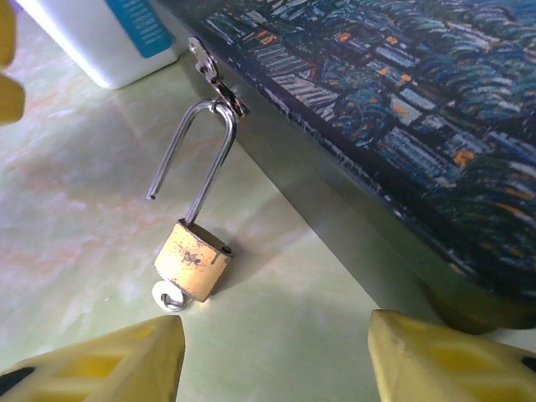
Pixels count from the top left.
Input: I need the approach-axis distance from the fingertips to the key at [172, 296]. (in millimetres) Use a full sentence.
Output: Ignoring sideways offset, the key at [172, 296] is ahead of the fingertips along the tool axis by 53 mm.
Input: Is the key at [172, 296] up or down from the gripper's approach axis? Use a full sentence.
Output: For pointing at the key at [172, 296], the required vertical shift in the gripper's frame is down.
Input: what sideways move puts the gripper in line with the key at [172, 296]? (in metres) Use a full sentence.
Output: With respect to the gripper tips, the lateral displacement of the key at [172, 296] is 0.049 m left.
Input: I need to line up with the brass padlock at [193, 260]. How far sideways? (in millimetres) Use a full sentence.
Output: Measured left/right from the fingertips, the brass padlock at [193, 260] sits 35 mm left.
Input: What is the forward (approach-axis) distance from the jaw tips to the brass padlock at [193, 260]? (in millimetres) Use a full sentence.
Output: Along the tool axis, the brass padlock at [193, 260] sits beyond the tool tip by 48 mm.
